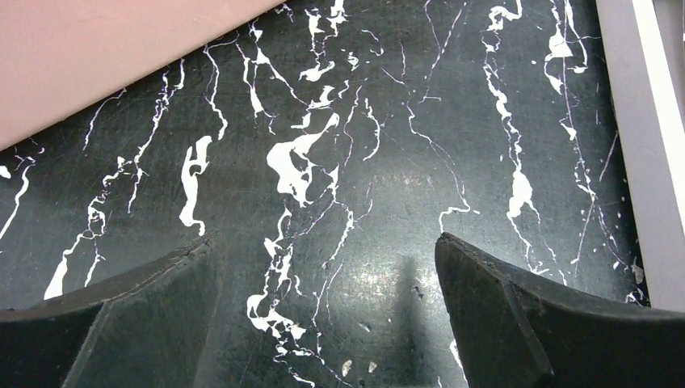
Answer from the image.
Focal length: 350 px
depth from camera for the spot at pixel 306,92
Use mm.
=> ~208 mm
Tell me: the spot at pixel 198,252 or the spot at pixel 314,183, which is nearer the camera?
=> The spot at pixel 198,252
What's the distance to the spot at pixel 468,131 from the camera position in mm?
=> ~201 mm
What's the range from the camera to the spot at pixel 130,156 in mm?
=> ~193 mm
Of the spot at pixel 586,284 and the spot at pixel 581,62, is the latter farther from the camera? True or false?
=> True
